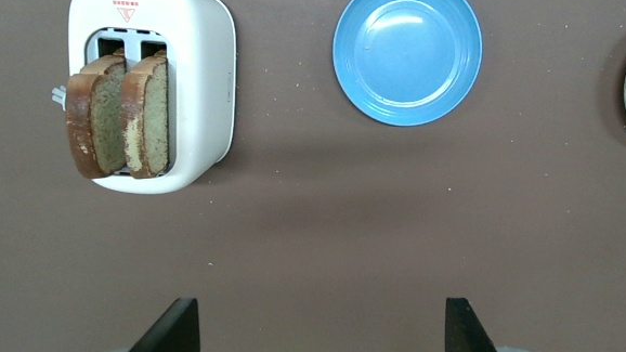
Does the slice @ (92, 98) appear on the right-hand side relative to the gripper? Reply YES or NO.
NO
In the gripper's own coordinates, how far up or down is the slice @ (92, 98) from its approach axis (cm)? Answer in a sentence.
The up/down move of the end effector in its own frame that lines it up with the slice @ (92, 98) is 8.9 centimetres up.
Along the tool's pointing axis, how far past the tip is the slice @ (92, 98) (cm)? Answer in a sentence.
Counting only the direction the gripper points, the slice @ (92, 98) is ahead of the jaw tips by 20.1 centimetres.
